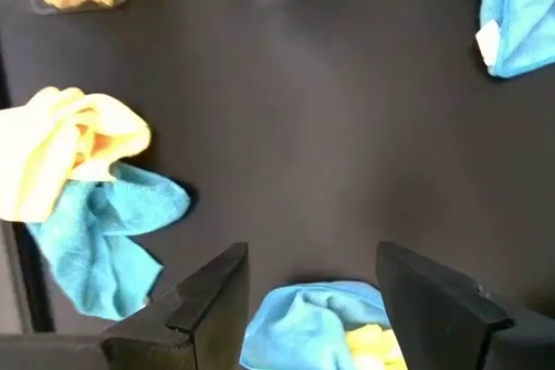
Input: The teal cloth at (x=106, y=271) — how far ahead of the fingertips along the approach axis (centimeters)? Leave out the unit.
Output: 24.4
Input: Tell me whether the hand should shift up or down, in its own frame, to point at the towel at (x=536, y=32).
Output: up
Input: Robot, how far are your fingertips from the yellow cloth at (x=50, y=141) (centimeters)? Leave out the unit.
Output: 34.8
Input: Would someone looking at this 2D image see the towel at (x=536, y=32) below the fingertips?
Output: no
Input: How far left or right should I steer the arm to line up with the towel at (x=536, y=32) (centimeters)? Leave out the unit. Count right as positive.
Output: 17.8
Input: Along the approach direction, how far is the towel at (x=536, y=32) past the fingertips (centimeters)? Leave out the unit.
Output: 19.2
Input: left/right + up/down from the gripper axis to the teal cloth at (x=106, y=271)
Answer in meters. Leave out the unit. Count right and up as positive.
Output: (-0.201, -0.148)
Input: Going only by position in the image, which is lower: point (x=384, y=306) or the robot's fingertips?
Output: point (x=384, y=306)
